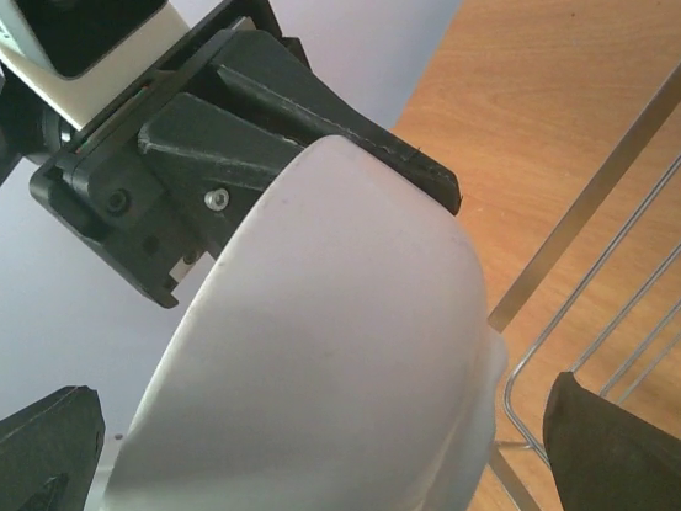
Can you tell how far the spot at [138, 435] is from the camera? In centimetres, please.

6.3 cm.

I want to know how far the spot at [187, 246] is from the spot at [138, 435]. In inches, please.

4.2 in.

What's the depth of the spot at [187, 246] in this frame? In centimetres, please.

16.4 cm.

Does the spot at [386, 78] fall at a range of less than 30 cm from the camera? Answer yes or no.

No.

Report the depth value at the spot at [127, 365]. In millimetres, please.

630 mm.

